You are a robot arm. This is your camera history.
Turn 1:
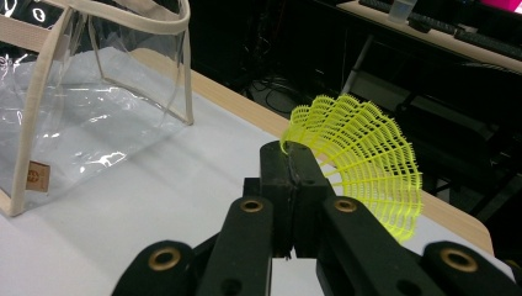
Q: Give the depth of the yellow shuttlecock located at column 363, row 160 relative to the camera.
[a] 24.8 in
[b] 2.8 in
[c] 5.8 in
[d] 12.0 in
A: [c] 5.8 in
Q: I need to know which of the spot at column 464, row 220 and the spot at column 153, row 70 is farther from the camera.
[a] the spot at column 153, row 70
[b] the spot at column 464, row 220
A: [a] the spot at column 153, row 70
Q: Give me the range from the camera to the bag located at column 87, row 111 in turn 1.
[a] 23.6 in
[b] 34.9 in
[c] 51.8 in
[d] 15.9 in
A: [d] 15.9 in
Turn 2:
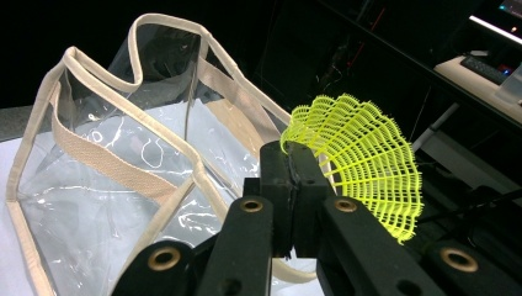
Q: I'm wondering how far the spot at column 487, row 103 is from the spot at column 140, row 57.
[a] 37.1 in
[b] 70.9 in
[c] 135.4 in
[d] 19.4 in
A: [a] 37.1 in
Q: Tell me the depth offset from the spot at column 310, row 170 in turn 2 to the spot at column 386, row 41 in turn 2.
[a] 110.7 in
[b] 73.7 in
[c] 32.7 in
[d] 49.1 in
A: [c] 32.7 in
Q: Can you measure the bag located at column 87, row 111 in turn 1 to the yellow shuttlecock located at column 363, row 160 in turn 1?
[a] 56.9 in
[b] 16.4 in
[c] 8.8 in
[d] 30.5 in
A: [b] 16.4 in
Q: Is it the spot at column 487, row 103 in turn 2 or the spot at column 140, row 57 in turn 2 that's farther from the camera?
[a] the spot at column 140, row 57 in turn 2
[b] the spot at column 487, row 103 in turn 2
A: [b] the spot at column 487, row 103 in turn 2
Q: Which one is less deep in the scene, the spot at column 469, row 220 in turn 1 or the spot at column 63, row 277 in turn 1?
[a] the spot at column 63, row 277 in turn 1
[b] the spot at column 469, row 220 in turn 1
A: [a] the spot at column 63, row 277 in turn 1
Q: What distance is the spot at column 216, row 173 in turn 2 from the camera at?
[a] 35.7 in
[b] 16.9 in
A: [b] 16.9 in
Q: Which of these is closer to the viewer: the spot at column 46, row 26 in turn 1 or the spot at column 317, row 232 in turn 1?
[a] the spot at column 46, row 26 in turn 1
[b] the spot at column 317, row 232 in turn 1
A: [b] the spot at column 317, row 232 in turn 1
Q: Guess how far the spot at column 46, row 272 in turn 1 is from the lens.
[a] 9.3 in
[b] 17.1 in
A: [a] 9.3 in
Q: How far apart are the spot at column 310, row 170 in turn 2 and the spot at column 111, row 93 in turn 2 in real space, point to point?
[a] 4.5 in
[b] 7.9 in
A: [b] 7.9 in
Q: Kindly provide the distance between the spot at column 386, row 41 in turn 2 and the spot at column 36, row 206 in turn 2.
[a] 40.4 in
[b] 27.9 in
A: [a] 40.4 in
